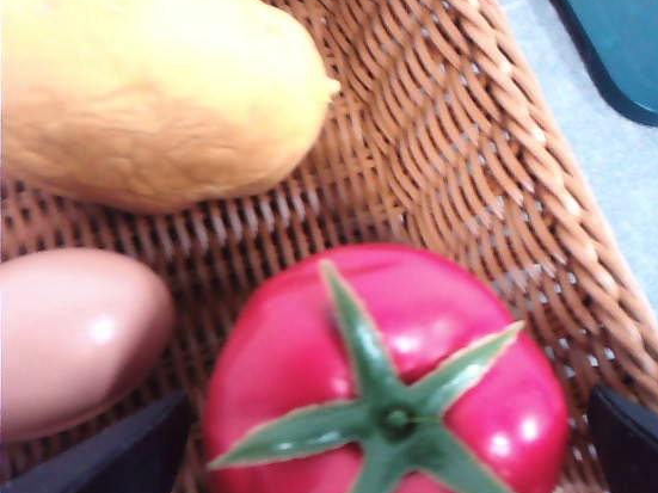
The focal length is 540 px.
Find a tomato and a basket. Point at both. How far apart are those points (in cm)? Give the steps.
Tomato: pixel (288, 368), depth: about 10.3 cm
Basket: pixel (442, 153), depth: about 16.6 cm
Difference in the image plane: about 6.5 cm
Depth difference = 16.6 - 10.3 = 6.3 cm
Distance = sqrt(difference in the image plane^2 + depth difference^2) = sqrt(6.5^2 + 6.3^2) = 9.1 cm
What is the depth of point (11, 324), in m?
0.12
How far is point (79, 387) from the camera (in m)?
0.13
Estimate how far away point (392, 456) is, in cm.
9.7
